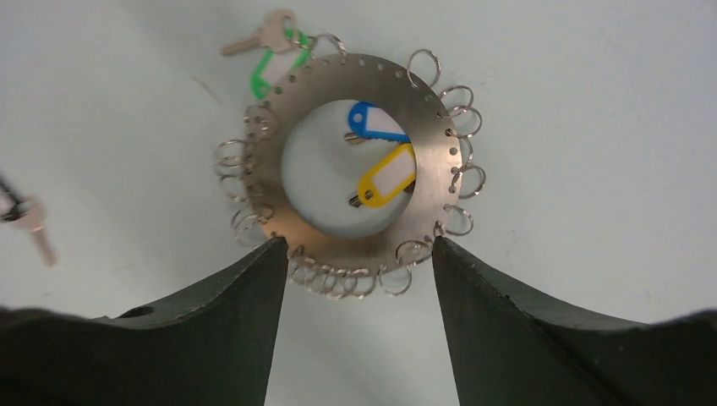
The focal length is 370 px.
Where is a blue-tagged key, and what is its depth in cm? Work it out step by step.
Pixel: (372, 124)
Endpoints: (349, 111), (407, 142)
Span in pixels = √((407 − 349)² + (142 − 111)²) = 66 px
Real span ≈ 4.1 cm
Depth = focal length × real span ÷ span in pixels = 370 × 4.1 ÷ 66 = 23.0 cm
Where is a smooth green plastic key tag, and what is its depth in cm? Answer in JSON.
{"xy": [277, 63], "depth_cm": 23.1}
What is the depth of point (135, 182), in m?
0.25
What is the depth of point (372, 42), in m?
0.22
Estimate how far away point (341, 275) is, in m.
0.24
